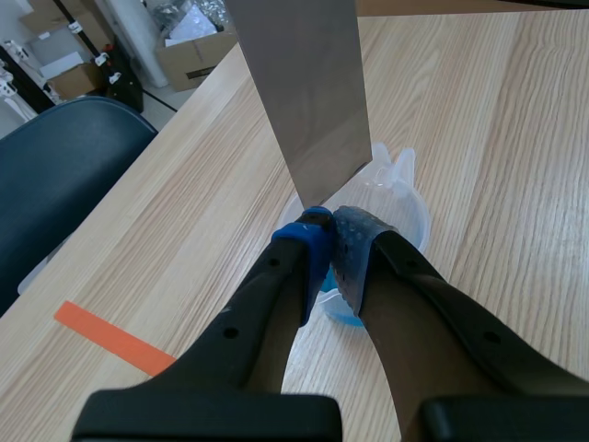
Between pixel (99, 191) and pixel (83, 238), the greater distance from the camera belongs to pixel (99, 191).
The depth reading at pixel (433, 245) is 29.5 cm.
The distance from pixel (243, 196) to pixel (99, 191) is 25.0 cm.
